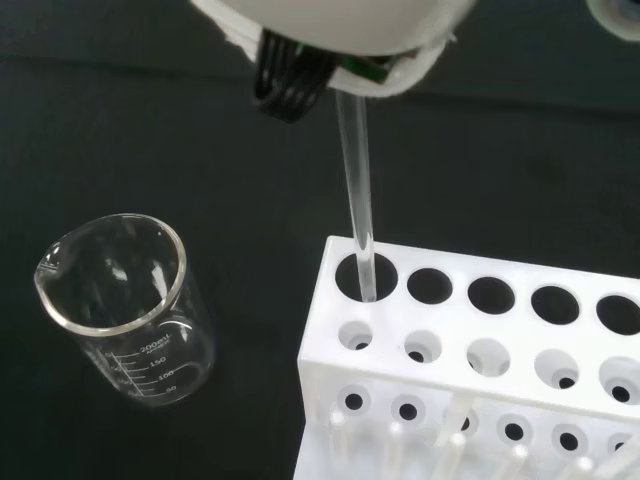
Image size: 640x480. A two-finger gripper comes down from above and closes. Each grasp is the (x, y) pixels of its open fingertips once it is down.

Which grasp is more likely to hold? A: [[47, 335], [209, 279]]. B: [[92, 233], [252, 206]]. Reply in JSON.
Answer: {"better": "A", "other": "slips"}

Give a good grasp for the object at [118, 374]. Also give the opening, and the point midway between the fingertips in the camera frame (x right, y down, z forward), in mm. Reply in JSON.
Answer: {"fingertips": [[42, 346], [208, 258]], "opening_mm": 90, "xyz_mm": [-99, 31, 313]}

